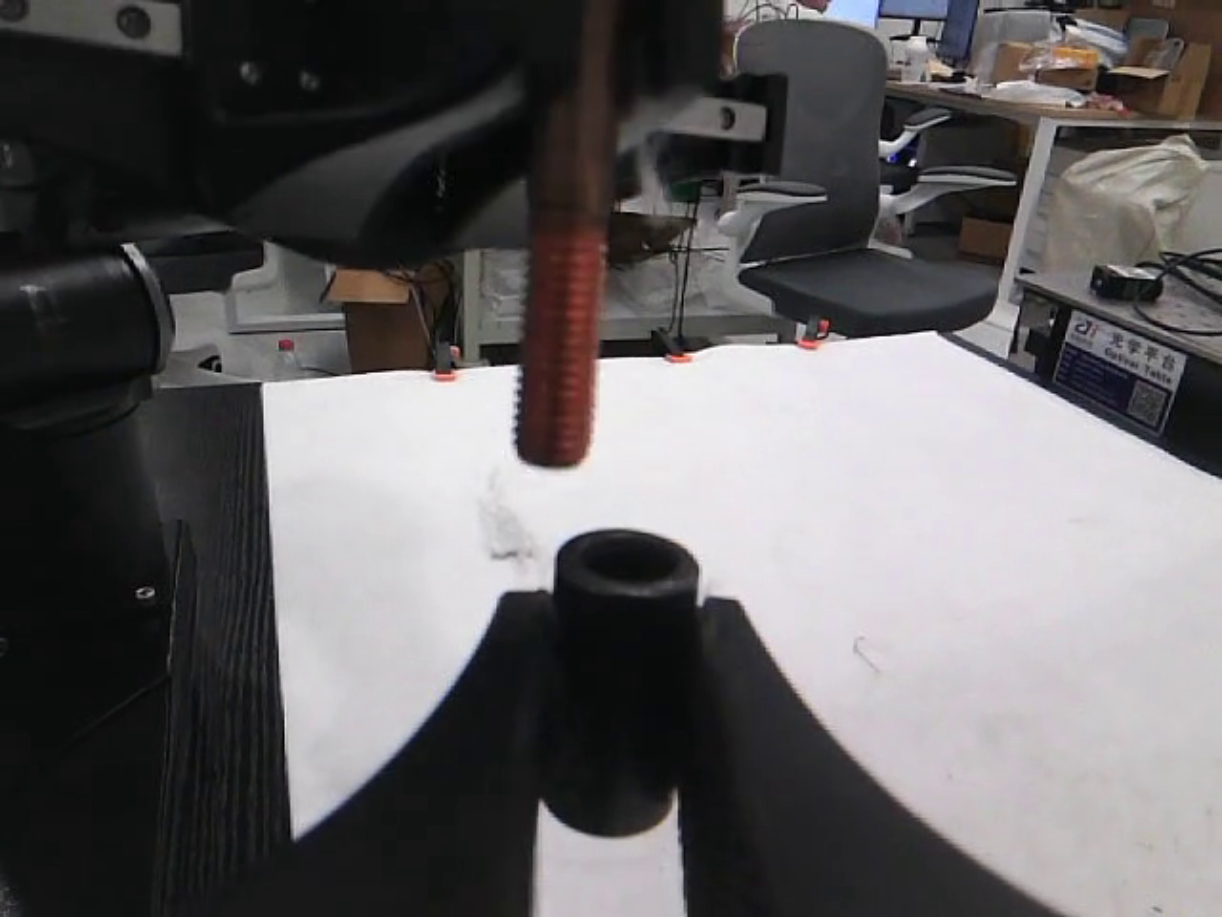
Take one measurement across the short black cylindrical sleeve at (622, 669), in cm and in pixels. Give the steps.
Physical size: about 3.7 cm
Edge pixels: (608, 838), (634, 531)
Apparent size = sqrt((634 - 608)^2 + (838 - 531)^2) = 308 px
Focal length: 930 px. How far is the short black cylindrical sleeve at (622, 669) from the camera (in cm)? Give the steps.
Depth = focal length * physical size / apparent size = 930 * 3.7 / 308 = 11.2 cm
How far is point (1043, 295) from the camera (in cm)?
84.8
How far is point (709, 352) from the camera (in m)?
0.793
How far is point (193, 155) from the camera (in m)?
0.125
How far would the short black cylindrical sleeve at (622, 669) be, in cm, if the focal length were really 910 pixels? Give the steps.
Depth = focal length * physical size / apparent size = 910 * 3.7 / 308 = 10.9 cm
